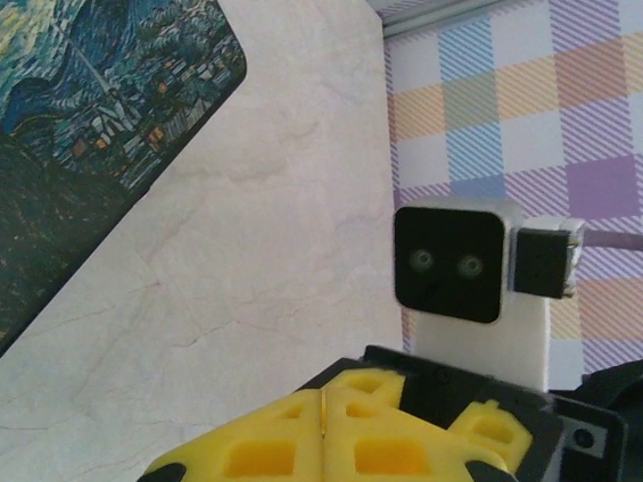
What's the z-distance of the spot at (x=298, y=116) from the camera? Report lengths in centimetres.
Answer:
48.7 cm
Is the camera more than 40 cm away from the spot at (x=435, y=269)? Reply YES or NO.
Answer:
NO
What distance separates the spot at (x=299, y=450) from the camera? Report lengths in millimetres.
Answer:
67 mm
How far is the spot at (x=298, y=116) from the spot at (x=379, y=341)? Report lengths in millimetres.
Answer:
330 mm
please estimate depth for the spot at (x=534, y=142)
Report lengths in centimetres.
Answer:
70.4 cm
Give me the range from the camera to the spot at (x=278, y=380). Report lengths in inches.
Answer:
16.3 in
